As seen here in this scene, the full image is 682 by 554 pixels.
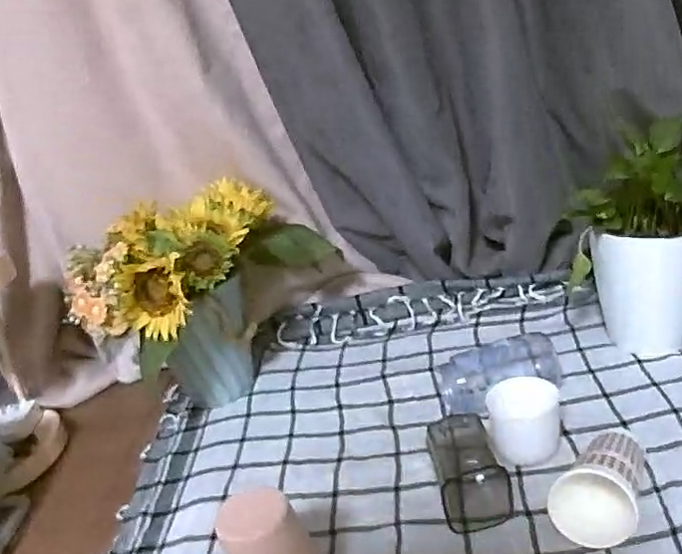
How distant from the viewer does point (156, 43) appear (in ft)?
2.458

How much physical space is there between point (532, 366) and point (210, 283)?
35.6 centimetres

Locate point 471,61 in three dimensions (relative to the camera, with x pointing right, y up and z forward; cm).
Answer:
(15.1, 27.7, 72.9)

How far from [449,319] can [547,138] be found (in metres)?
0.284

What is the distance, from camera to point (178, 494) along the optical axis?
2.043 ft

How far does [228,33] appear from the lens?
795mm

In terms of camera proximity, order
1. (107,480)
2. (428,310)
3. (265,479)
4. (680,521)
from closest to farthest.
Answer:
(680,521) → (265,479) → (107,480) → (428,310)

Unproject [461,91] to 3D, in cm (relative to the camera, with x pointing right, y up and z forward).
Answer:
(14.4, 24.3, 75.5)

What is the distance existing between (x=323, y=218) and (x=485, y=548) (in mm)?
572

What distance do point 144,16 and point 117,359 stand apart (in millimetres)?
533

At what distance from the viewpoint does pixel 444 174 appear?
2.609 ft

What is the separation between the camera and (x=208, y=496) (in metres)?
0.608

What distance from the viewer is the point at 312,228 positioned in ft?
2.865

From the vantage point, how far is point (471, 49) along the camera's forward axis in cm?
71.5

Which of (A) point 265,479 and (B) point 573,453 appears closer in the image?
(B) point 573,453

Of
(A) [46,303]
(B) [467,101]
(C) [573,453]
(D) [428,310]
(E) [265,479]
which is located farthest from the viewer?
(A) [46,303]

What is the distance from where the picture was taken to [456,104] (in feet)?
2.517

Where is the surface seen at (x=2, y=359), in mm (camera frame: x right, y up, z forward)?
(-546, -100, 876)

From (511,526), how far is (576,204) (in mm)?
355

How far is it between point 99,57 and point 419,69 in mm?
424

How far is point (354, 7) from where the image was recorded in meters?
0.715

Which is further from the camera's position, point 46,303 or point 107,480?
point 46,303

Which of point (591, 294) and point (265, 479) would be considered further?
point (591, 294)
